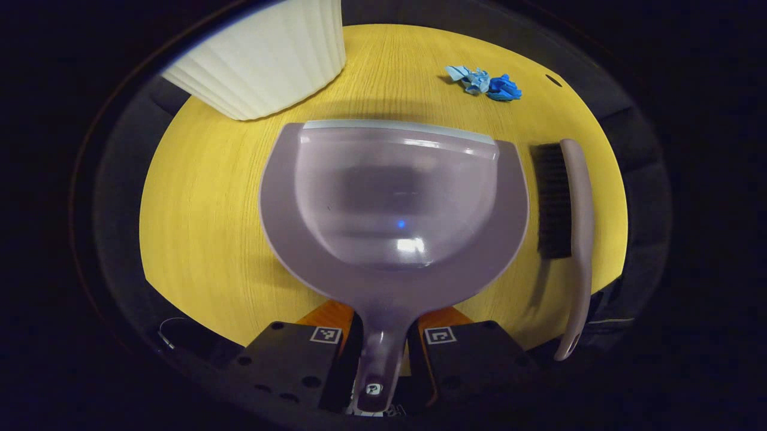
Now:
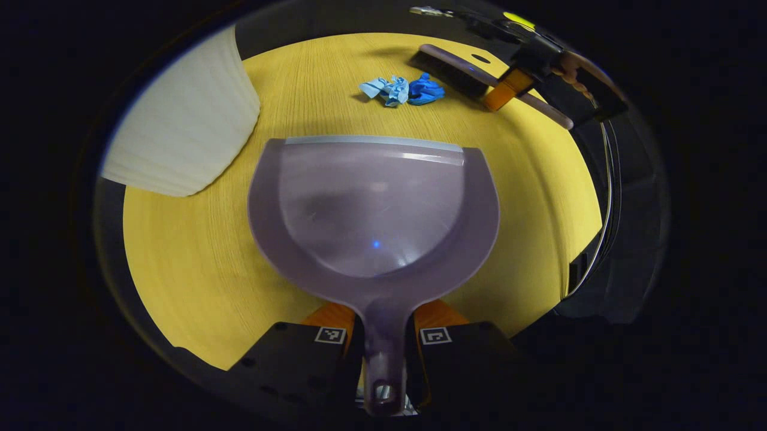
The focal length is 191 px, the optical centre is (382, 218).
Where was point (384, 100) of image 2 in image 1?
[465, 86]
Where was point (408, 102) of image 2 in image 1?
[487, 94]
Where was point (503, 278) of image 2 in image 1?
[530, 286]
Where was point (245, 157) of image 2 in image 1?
[321, 100]
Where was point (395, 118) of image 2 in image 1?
[471, 106]
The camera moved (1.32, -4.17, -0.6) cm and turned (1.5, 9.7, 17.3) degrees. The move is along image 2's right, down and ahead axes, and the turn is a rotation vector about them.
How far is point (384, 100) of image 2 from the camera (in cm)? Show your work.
Match in image 1: (465, 86)
Lens distortion: too large to triangulate
Estimated depth: about 20.3 cm
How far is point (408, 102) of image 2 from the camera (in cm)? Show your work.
Match in image 1: (487, 94)
Lens distortion: too large to triangulate
Estimated depth: about 20.9 cm
